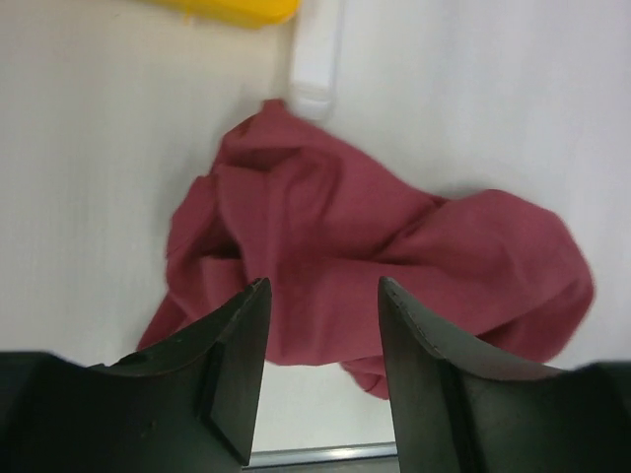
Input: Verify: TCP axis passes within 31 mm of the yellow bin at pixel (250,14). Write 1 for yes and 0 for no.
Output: 0
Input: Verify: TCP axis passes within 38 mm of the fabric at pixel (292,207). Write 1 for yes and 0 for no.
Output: 0
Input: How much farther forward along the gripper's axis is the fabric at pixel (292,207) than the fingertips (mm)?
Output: 98 mm.
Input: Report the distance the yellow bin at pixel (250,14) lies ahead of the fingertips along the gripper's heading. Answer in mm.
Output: 150 mm.
